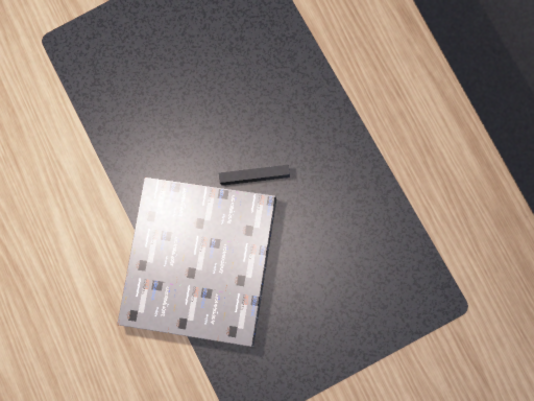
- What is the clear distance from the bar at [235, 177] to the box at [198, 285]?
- 0.9 cm
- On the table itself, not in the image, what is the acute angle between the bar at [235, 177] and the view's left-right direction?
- 6 degrees
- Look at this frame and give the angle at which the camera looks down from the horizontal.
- 79 degrees
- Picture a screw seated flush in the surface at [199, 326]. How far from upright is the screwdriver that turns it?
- 0 degrees
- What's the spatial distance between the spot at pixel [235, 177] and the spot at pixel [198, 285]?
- 16.1 cm
